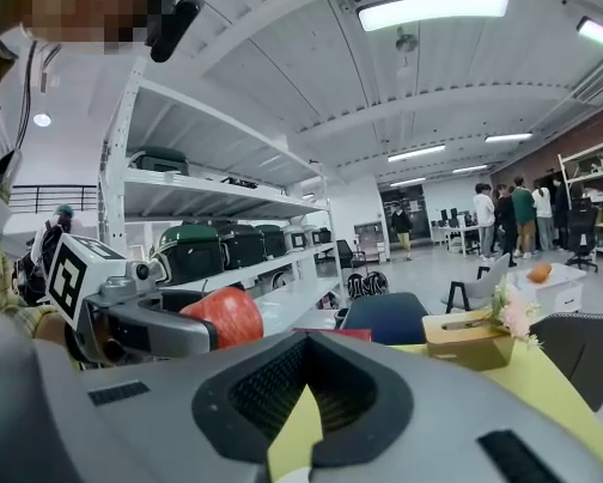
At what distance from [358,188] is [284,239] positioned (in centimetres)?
452.7

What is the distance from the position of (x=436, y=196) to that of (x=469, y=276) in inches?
135.45

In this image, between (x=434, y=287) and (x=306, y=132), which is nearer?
(x=434, y=287)

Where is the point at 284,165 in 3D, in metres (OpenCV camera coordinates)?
(-0.170, -0.734, 1.669)

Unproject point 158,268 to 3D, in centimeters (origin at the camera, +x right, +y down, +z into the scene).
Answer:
(-57.6, 10.6, 61.8)

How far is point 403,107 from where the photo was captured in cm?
205.0

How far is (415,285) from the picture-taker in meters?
2.755

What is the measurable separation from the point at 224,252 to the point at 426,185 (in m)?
6.230

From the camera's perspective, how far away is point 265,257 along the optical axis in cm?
112.9

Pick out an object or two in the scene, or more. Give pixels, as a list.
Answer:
- apple (233, 315)

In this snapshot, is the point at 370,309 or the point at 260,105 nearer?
the point at 370,309

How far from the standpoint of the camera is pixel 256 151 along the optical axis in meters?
1.307

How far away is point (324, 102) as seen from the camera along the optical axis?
2.157 meters

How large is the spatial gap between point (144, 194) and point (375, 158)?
487.4 centimetres

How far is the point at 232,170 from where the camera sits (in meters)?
1.580

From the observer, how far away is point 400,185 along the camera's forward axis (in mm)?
5188

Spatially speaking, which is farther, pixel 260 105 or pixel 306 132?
pixel 306 132

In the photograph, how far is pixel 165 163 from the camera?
72.6 centimetres
